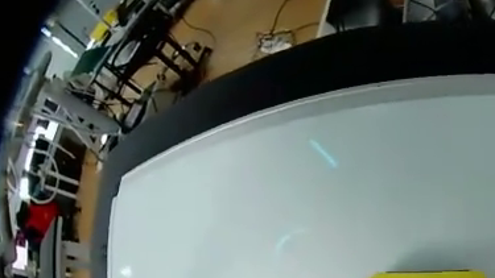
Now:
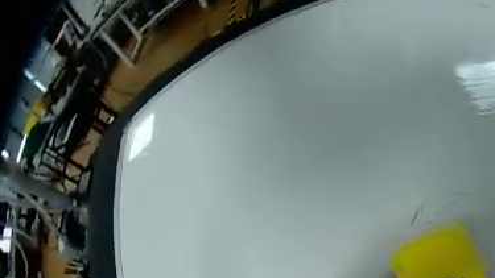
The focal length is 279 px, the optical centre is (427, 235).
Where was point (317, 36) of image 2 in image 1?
[368, 228]
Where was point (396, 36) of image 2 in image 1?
out of view
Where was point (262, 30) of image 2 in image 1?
[272, 126]
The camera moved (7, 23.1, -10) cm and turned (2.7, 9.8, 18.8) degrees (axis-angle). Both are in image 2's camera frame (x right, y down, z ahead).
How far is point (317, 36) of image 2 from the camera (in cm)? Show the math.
In image 1: (368, 228)
Lens distortion: too large to triangulate
Estimated depth ≈ 22.6 cm
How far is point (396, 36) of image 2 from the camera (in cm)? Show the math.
In image 1: out of view, so can't triangulate
Estimated depth ≈ 22.9 cm
